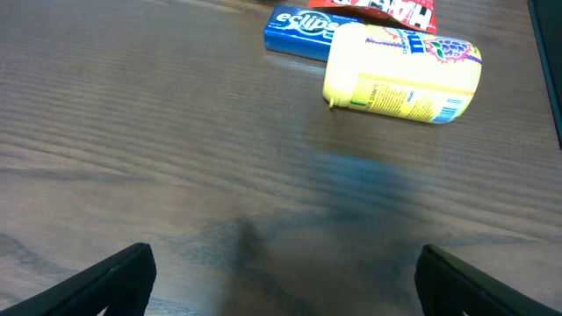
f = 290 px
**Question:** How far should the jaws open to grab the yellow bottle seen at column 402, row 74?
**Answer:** I'd put it at 5.4 centimeters.

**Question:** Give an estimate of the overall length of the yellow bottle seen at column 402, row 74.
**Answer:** I'd put the yellow bottle seen at column 402, row 74 at 9.2 centimeters.

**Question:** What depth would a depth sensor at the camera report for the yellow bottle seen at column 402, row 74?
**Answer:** The depth is 17.4 centimeters.

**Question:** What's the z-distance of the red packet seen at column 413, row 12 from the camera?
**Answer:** 24.6 centimeters.

